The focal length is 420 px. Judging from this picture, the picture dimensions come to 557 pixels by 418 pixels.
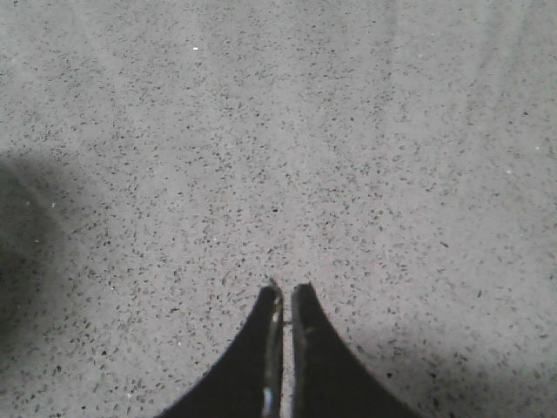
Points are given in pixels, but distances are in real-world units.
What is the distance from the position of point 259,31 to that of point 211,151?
0.466 feet

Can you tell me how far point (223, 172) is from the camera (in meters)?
0.265

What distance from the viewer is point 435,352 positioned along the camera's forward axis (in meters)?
0.184

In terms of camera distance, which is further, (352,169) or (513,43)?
(513,43)

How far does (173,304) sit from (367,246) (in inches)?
4.02

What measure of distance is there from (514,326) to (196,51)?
0.298 meters

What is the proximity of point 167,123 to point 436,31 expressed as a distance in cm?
21.7

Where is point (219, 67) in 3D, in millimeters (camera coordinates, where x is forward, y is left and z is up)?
(336, 49, 104)

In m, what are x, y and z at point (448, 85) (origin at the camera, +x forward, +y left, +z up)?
(0.291, -0.113, 0.077)

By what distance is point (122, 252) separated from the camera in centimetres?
23.6

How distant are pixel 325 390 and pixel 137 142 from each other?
10.10 inches

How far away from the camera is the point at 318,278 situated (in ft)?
0.695

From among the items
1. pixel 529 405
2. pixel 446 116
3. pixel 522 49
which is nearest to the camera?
pixel 529 405

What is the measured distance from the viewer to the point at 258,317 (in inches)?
3.72

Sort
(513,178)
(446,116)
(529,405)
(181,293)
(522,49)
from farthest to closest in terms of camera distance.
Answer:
(522,49) > (446,116) > (513,178) > (181,293) > (529,405)

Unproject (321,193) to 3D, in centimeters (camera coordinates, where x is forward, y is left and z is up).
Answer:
(24.6, -2.3, 0.4)

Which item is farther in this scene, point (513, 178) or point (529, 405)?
point (513, 178)

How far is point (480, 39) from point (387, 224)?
185 millimetres

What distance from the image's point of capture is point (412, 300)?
0.199 meters

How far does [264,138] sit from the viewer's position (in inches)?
11.02

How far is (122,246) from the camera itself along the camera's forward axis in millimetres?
238

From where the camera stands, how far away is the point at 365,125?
10.89 inches

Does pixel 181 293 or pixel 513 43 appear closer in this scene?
pixel 181 293
